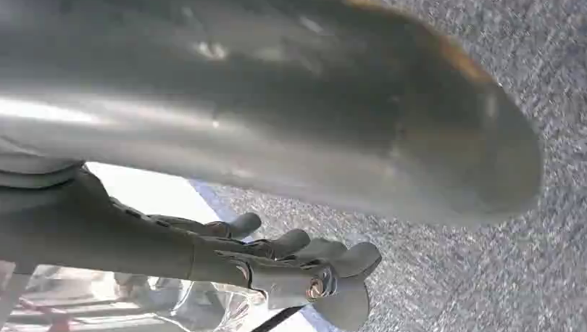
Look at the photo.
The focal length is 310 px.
Q1. Of the surface at (583, 180) and the surface at (486, 314), which is a longer way from the camera?
A1. surface at (486, 314)

Q2. Which is the closer of the two, the surface at (522, 267) or the surface at (450, 314)?
A2. surface at (522, 267)

Q3. At what distance from the camera does the surface at (461, 312) appear? I need it in millimeters.
A3. 650

Q4. What's the distance between the surface at (486, 314) and the surface at (450, 314)? I need it in millimeters.
A4. 78

Q5. Would you say the surface at (546, 317) lies more than 200 mm from where the camera is? (yes/no)
A5. yes

Q6. Tell me the distance between the camera and the surface at (531, 306). I need it in millimeters.
A6. 546

